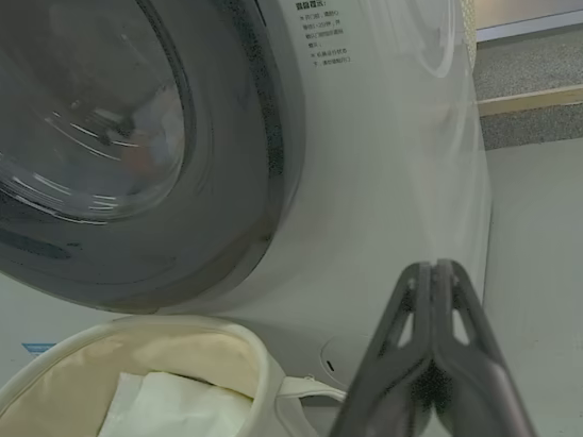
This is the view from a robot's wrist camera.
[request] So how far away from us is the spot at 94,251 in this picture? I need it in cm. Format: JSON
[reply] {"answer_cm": 57.9}
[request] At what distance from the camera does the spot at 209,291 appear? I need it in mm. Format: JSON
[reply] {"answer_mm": 547}
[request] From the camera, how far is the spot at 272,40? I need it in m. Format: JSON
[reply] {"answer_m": 0.430}
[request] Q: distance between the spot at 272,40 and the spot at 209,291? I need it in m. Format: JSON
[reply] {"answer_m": 0.250}
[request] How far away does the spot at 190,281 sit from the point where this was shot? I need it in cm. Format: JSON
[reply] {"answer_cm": 54.3}
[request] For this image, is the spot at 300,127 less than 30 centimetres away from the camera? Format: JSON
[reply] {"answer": false}
